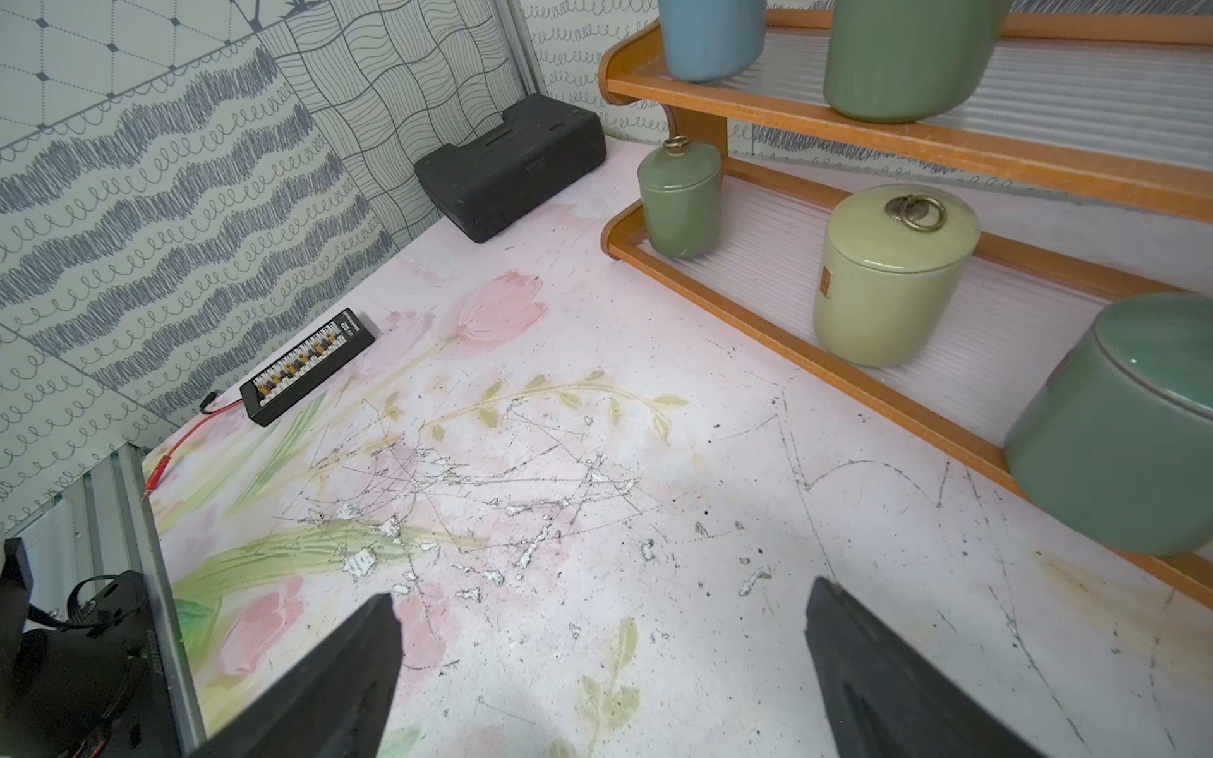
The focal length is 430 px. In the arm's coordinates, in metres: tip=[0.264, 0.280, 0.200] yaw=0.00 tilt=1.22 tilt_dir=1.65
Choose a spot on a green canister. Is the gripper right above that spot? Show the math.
Green canister: at (680, 172)
Where the gripper would land: (680, 716)
Gap right in the picture ≈ 0.052 m
Gap up in the picture ≈ 0.339 m
Picture right, in the arm's axes = (cos(yaw), sin(yaw)) = (cos(0.00), sin(0.00)) = (1.000, 0.000)
Picture up, in the arm's axes = (-sin(yaw), cos(yaw)) = (0.000, 1.000)
Move = gap right × picture right + gap up × picture up = 0.052 × (1.000, 0.000) + 0.339 × (0.000, 1.000) = (0.052, 0.339) m
New position = tip + move = (0.264, 0.280) + (0.052, 0.339) = (0.316, 0.619) m
Length of the move = √(0.052² + 0.339²) = 0.343 m
Lined up (within 0.02 m)? 0.343 ≥ 0.02, so no
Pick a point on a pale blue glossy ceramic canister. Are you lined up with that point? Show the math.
Pale blue glossy ceramic canister: at (714, 33)
Where the gripper would land: (680, 716)
Gap right in the picture ≈ 0.083 m
Gap up in the picture ≈ 0.329 m
Picture right, in the arm's axes = (cos(yaw), sin(yaw)) = (cos(0.00), sin(0.00)) = (1.000, 0.000)
Picture up, in the arm's axes = (-sin(yaw), cos(yaw)) = (0.000, 1.000)
Move = gap right × picture right + gap up × picture up = 0.083 × (1.000, 0.000) + 0.329 × (0.000, 1.000) = (0.083, 0.329) m
New position = tip + move = (0.264, 0.280) + (0.083, 0.329) = (0.347, 0.609) m
Length of the move = √(0.083² + 0.329²) = 0.339 m
Lined up (within 0.02 m)? 0.339 ≥ 0.02, so no
